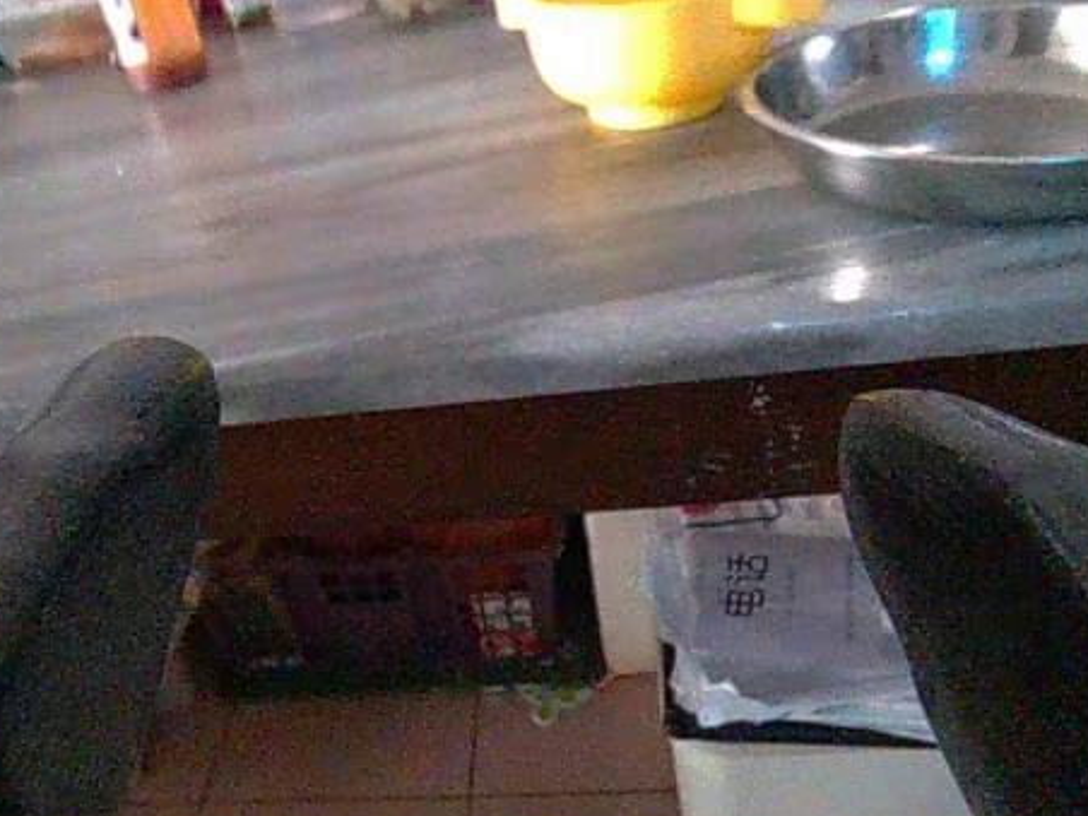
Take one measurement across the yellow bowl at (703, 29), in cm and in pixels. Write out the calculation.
Physical span: about 11.4 cm
Opposite edges: (532, 59), (824, 8)
Span in pixels = sqrt((824 - 532)^2 + (59 - 8)^2) = 296 px
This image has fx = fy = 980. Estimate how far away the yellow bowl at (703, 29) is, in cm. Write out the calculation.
Distance from the camera = focal length * physical span / span in pixels = 980 * 11.4 / 296 = 37.7 cm
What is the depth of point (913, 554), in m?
0.089
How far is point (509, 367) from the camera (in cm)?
28.1
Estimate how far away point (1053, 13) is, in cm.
35.2
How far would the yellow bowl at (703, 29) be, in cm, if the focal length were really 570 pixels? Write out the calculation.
Distance from the camera = focal length * physical span / span in pixels = 570 * 11.4 / 296 = 22.0 cm
